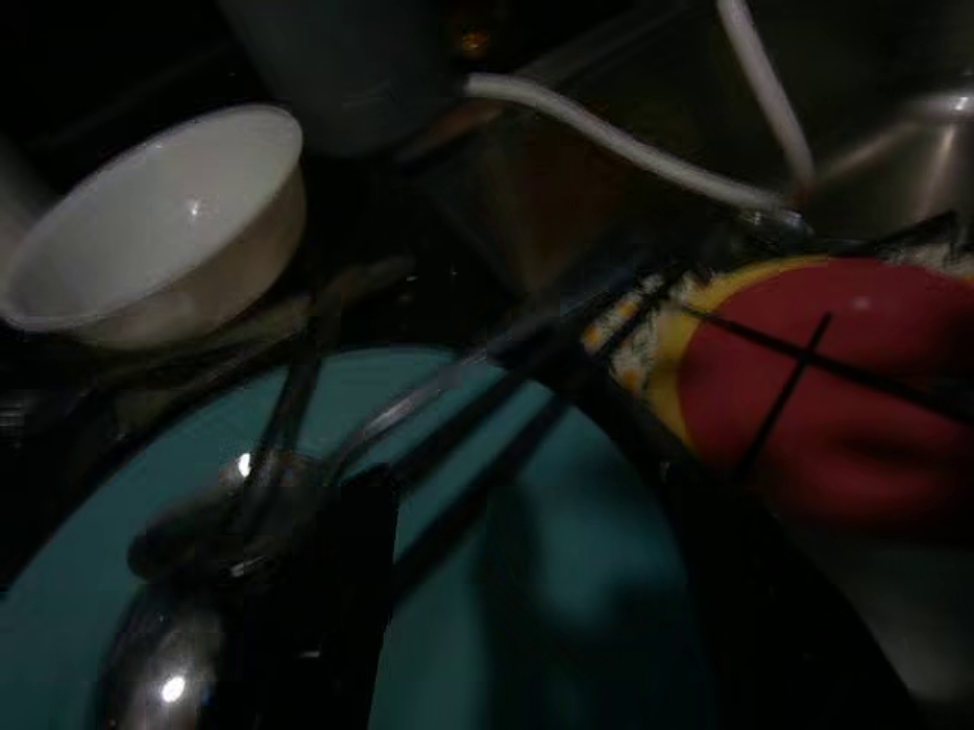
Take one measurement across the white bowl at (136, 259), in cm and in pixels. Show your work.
Actual span ≈ 13.5 cm
Endpoints: (21, 329), (298, 163)
Span in pixels = sqrt((298 - 21)^2 + (329 - 163)^2) = 323 px
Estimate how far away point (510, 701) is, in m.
0.145
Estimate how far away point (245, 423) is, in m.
0.225
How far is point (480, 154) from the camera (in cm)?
39.9
